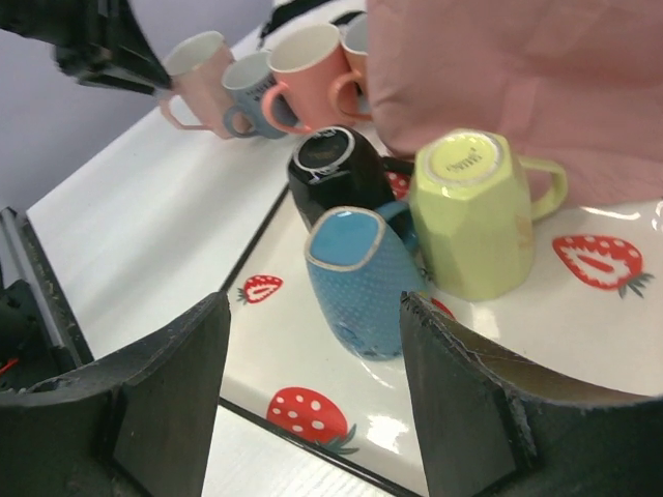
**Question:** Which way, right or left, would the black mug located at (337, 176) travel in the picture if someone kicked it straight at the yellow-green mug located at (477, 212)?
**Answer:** right

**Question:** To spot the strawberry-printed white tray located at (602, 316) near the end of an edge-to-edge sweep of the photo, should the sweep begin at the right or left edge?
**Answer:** left

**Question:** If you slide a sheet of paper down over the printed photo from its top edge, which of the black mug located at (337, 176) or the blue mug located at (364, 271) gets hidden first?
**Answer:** the black mug

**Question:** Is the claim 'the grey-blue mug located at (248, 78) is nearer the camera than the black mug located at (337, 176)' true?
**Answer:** no

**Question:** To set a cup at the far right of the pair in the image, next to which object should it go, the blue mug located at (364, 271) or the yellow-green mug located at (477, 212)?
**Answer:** the yellow-green mug

